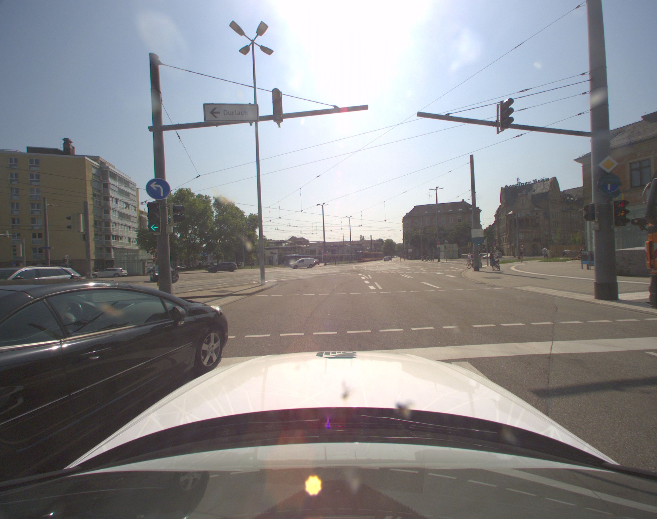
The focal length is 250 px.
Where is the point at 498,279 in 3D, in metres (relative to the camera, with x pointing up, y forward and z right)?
(-1.29, 15.07, 10.14)

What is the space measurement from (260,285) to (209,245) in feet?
185

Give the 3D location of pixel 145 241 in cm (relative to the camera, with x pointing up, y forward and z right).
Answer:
(362, 5375, -4096)

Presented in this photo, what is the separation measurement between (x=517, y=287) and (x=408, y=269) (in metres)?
15.7

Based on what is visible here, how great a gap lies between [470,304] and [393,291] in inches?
151

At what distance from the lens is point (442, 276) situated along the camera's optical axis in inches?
716

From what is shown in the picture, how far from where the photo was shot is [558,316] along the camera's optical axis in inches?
240

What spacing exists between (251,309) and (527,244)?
9449 cm

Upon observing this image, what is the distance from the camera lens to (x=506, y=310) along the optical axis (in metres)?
6.92

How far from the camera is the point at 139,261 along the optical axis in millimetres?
40019

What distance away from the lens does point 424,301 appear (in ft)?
28.3

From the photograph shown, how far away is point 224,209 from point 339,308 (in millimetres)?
67732

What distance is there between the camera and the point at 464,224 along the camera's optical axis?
245 ft

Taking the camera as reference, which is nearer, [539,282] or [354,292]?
[354,292]

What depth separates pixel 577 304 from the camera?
7478 mm

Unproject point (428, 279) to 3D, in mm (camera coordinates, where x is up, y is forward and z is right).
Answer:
(-1442, 16859, 6531)

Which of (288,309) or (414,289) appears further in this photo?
(414,289)

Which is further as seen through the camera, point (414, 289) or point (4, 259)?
point (4, 259)

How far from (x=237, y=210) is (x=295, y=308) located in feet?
257

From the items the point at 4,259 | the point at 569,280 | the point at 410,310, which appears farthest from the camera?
the point at 4,259

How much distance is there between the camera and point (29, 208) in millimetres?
44963

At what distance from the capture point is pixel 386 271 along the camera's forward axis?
2542cm

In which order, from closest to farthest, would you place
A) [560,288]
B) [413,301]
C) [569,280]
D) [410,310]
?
[410,310] < [413,301] < [560,288] < [569,280]
